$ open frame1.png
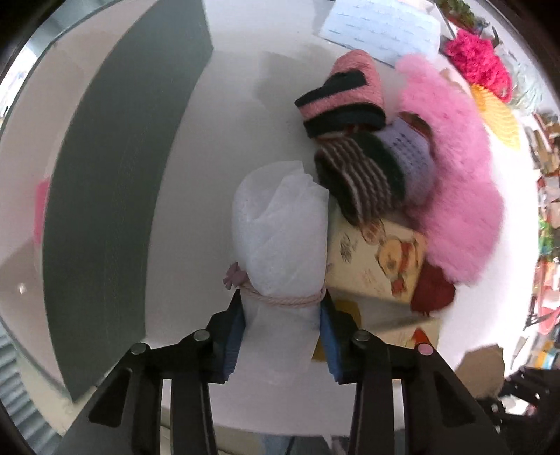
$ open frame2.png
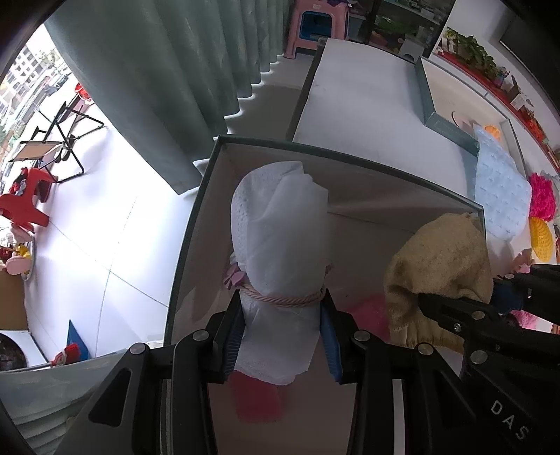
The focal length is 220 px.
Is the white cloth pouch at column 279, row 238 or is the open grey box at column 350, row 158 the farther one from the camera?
open grey box
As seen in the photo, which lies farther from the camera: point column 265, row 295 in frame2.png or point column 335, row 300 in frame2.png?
point column 335, row 300 in frame2.png
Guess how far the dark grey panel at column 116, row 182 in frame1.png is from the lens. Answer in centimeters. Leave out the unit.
8.2
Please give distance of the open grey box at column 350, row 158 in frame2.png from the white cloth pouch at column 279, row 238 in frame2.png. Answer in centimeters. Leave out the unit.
7.2
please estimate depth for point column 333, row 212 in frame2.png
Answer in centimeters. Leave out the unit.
20.2
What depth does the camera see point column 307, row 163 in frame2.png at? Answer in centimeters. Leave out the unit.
13.0
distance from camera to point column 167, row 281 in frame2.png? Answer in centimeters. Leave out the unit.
73.0
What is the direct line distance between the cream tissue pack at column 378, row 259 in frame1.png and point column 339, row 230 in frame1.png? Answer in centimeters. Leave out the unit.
3.4
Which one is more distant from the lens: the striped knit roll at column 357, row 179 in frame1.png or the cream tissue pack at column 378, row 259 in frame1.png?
cream tissue pack
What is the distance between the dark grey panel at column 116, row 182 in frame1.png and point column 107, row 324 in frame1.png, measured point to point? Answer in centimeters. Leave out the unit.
8.0
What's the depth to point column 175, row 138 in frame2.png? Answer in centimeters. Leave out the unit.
59.9
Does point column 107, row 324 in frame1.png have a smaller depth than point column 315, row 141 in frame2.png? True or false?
True.
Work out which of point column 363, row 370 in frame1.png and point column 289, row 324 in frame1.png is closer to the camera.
point column 363, row 370 in frame1.png
